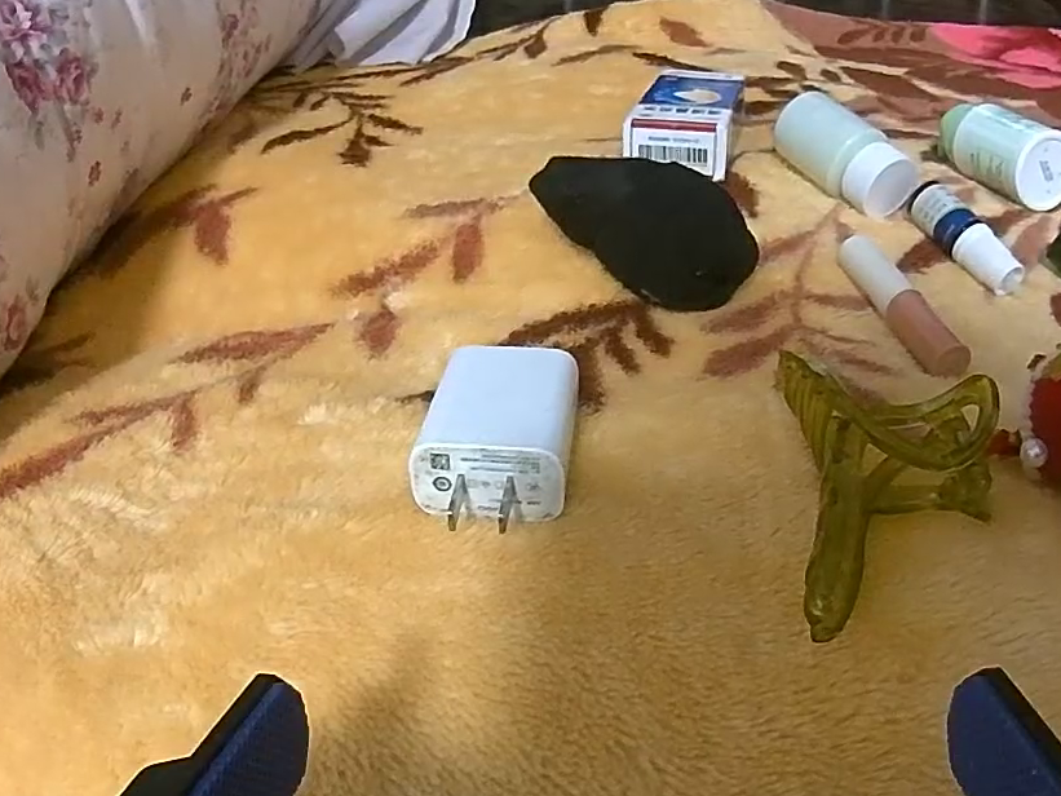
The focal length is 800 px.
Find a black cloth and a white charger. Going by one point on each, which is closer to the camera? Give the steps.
Black cloth: at (645, 228), depth ≈ 28.5 cm
White charger: at (496, 434), depth ≈ 19.6 cm
Compare the depths: 19.6 < 28.5
Closer to the camera: white charger
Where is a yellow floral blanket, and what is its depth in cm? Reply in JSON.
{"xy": [626, 790], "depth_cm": 14.7}
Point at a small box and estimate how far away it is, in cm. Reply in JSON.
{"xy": [684, 131], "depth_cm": 35.8}
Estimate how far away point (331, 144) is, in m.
0.42
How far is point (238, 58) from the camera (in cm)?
40.2
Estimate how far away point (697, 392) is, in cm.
25.7
